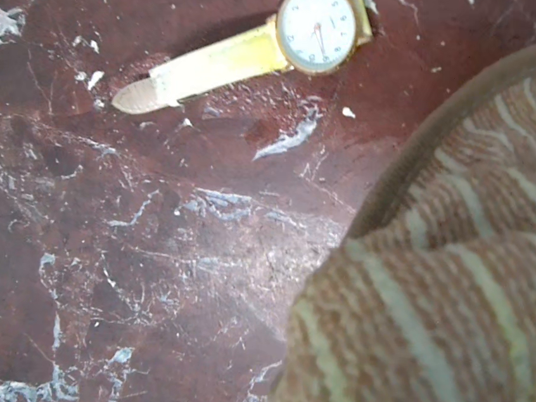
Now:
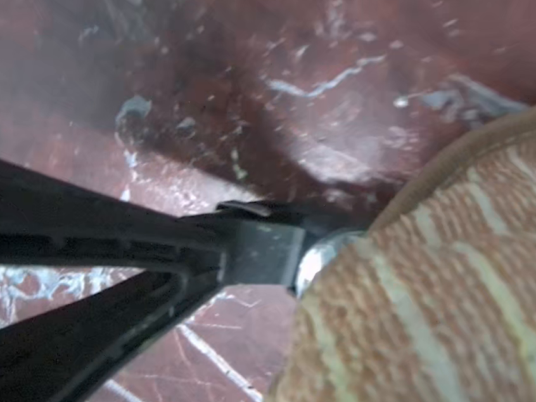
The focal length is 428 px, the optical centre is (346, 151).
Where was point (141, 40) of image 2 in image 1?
[39, 219]
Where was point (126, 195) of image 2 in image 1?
[57, 319]
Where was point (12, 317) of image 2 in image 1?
out of view
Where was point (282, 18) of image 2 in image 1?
[103, 184]
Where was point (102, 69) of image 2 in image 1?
[24, 243]
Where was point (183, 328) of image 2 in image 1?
out of view
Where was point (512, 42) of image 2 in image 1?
[215, 161]
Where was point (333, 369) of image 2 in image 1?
moved
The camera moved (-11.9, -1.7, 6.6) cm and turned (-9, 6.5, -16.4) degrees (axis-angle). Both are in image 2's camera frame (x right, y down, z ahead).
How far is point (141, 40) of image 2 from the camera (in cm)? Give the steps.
In image 1: (39, 219)
Lens distortion: small, but non-square pixels can throw off triangulation
Depth by eye ≈ 14.1 cm
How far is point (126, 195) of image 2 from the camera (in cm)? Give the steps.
In image 1: (57, 319)
Lens distortion: small, but non-square pixels can throw off triangulation
Depth by eye ≈ 16.1 cm
